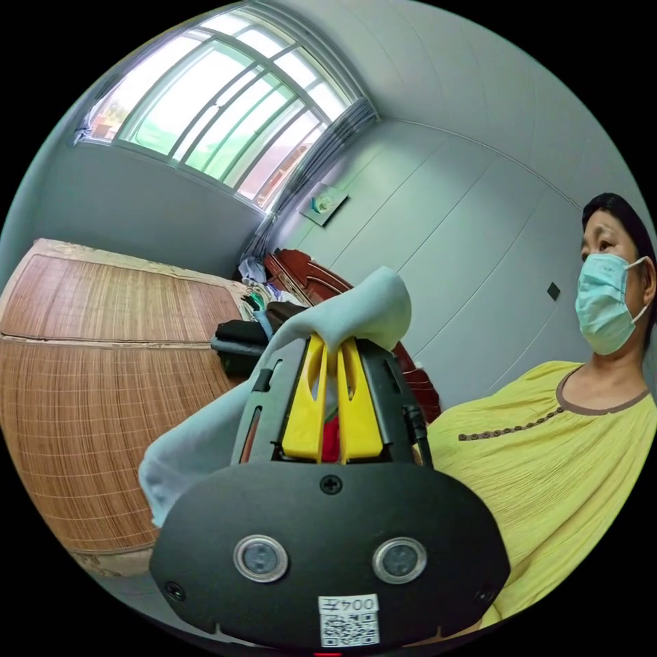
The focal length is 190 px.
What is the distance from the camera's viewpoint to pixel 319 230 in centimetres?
219.6

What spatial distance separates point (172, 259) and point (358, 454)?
2.512m

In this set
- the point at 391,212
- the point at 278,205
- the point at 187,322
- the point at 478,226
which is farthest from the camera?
the point at 278,205

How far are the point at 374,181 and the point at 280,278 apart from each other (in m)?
1.615

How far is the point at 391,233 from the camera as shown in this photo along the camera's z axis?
1.775 m

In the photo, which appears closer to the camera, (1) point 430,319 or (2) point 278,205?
(1) point 430,319

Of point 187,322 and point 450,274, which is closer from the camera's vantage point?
point 187,322

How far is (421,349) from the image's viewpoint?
1726mm

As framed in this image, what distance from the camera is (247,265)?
224.7 centimetres

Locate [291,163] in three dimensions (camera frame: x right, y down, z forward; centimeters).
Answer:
(-51.7, -228.6, 194.0)

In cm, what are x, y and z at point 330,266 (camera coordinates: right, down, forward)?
(1.1, -78.5, 214.8)

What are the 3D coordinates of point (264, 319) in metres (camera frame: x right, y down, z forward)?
(-0.418, -0.099, 1.191)

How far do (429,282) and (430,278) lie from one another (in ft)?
0.137

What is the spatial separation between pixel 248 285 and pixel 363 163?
2071 millimetres

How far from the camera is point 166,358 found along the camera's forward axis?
739mm

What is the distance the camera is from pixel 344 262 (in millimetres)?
2061

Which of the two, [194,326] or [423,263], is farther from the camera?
[423,263]

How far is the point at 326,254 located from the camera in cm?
216.3

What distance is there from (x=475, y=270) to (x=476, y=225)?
46.0 cm

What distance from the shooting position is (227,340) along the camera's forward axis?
100.9 cm

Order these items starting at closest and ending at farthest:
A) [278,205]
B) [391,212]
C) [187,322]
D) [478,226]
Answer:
[187,322], [478,226], [391,212], [278,205]

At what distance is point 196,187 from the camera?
134.3cm

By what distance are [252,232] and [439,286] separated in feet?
7.753
